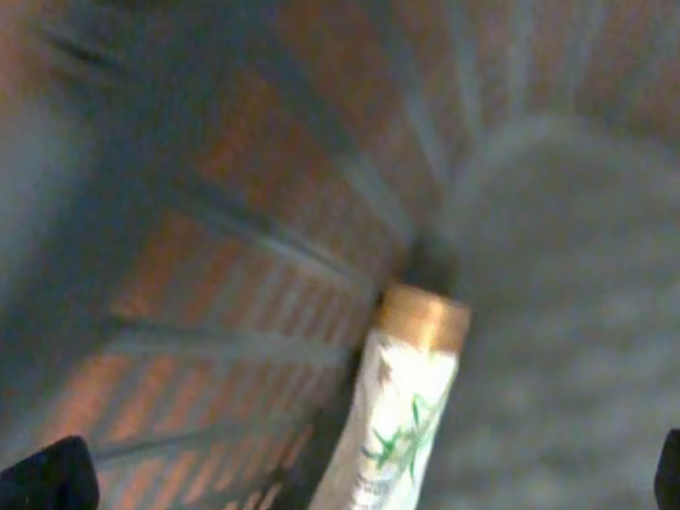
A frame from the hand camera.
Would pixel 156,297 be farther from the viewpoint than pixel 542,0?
nope
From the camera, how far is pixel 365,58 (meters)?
about 0.180 metres
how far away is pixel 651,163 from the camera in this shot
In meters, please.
about 0.315 metres
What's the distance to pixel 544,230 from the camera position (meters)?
about 0.332 metres
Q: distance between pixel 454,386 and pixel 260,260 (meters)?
about 0.186 metres
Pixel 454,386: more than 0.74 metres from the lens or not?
nope
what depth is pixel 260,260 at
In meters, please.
about 0.185 metres
